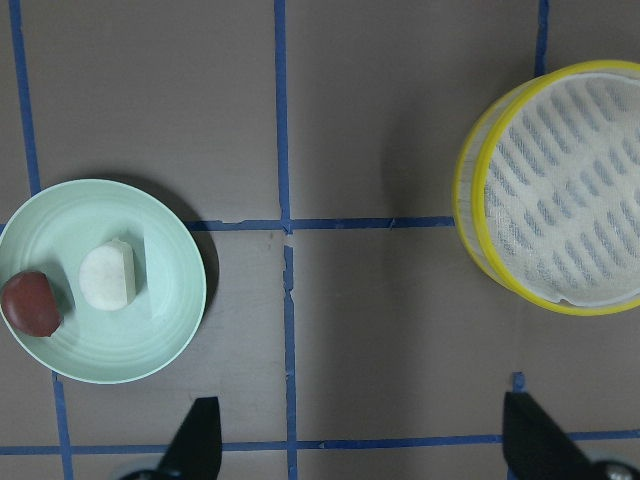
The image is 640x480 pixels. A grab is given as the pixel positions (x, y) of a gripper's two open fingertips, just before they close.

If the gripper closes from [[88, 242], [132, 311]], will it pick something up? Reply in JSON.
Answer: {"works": true}

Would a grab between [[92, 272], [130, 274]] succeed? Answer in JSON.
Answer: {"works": false, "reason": "too_narrow"}

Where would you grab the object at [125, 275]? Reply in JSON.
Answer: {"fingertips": [[75, 273], [146, 273]]}

